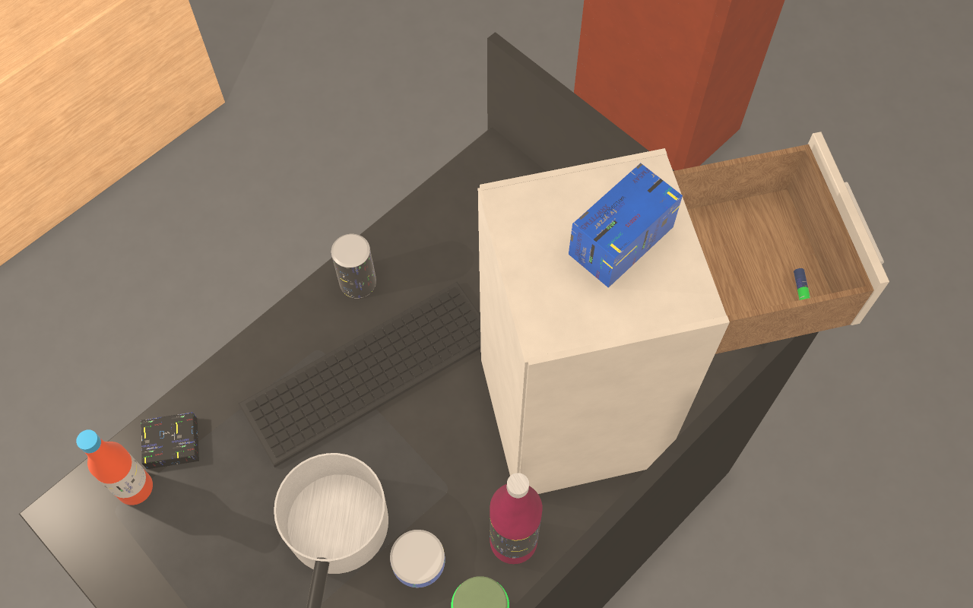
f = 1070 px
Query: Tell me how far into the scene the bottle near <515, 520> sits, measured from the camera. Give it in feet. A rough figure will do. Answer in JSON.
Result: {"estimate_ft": 5}
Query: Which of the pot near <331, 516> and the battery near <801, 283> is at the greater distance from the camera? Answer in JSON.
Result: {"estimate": "pot"}
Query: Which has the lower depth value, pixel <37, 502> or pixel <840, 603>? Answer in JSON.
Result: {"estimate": "pixel <37, 502>"}
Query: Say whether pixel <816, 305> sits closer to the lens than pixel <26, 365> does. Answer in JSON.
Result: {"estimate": true}
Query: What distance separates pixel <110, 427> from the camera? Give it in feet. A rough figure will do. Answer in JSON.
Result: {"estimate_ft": 8}
